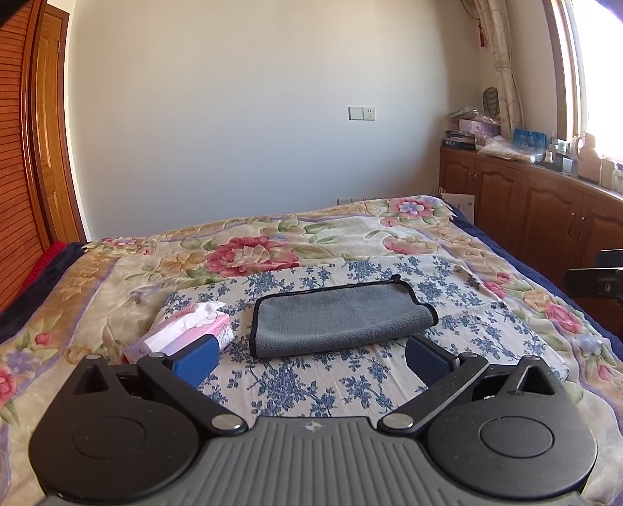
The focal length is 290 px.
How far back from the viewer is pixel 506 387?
0.068 meters

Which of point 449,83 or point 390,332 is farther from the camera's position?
point 449,83

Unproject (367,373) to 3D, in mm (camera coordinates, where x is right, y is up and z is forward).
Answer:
(74, -145, 384)

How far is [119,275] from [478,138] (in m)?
1.950

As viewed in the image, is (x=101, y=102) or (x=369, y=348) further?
(x=101, y=102)

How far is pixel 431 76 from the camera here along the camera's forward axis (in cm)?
156.4

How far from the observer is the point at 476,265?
696mm

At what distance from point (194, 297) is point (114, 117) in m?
1.602

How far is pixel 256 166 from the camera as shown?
5.489ft

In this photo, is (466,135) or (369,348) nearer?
(369,348)

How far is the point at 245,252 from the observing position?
0.846 meters

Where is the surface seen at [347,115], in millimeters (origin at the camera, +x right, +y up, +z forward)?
(204, 967, 1628)

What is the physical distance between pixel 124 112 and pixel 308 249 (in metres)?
1.569

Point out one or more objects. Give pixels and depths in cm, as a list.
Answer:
- pink tissue pack (187, 331): 37.3 cm
- blue-flowered cloth (312, 385): 36.9 cm
- floral bedspread (253, 249): 85.8 cm

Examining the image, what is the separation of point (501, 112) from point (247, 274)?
71.85 inches

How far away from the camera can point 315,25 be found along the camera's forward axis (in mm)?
1324

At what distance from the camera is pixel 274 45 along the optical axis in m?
1.354

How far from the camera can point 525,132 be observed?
1252 millimetres
